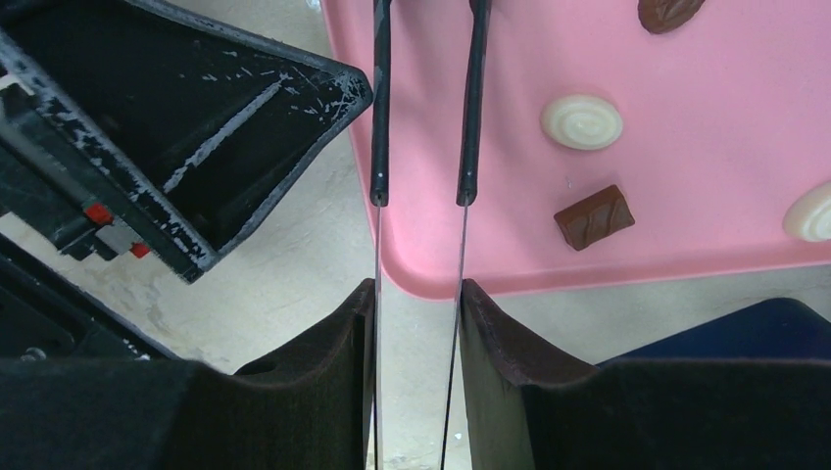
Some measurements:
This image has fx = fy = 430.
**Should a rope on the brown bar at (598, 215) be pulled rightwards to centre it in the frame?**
No.

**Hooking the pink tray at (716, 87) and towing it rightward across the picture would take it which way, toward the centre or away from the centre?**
Away from the centre.

